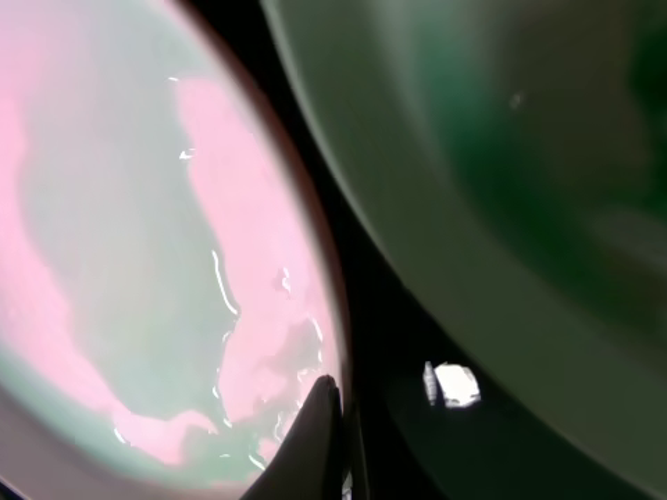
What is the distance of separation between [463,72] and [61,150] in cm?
9.8

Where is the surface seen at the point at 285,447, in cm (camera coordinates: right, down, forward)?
(-0.7, 3.0, 6.8)

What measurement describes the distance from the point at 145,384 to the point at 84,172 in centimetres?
6.6

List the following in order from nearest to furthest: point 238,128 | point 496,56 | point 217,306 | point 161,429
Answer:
point 496,56
point 238,128
point 217,306
point 161,429

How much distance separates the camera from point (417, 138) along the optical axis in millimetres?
79

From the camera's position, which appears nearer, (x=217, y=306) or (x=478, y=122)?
(x=478, y=122)

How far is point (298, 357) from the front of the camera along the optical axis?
11.0 centimetres

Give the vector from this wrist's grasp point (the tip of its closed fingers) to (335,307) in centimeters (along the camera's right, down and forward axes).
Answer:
(0.0, -2.2, 0.5)

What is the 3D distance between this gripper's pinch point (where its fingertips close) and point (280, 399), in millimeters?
28

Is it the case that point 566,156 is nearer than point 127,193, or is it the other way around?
point 566,156

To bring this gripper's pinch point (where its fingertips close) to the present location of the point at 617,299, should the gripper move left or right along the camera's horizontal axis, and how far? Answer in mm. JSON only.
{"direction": "right", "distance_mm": 48}

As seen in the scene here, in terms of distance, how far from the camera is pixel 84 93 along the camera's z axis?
0.10 meters

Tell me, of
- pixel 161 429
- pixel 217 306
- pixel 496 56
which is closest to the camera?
pixel 496 56

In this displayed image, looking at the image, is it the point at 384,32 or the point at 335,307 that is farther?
the point at 335,307

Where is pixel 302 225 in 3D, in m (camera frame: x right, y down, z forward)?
(-0.007, -0.005, 0.095)

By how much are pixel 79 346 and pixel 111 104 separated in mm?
82

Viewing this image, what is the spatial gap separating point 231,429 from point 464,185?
98 millimetres

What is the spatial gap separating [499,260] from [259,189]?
5.0cm

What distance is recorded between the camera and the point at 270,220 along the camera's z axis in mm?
98

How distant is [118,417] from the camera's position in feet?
0.49

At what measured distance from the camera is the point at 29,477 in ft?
0.52

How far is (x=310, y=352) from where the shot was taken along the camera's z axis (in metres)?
0.11

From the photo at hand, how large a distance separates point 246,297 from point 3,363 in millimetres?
112

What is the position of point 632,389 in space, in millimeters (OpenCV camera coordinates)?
(55, 26, 81)

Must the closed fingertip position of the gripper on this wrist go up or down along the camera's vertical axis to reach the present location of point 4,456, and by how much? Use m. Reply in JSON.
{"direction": "down", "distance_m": 0.039}

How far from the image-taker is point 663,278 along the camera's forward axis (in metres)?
0.07

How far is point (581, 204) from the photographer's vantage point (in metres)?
0.07
